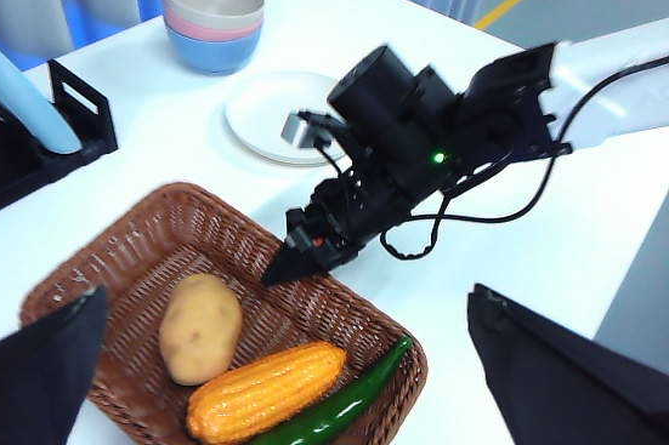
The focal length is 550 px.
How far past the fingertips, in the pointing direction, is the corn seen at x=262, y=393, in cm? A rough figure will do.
Approx. 24 cm.

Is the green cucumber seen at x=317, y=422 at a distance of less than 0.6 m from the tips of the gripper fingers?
Yep.

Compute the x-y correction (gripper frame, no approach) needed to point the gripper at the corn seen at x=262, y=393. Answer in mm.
21 mm left, 228 mm down.

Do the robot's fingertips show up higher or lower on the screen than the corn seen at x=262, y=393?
Higher.

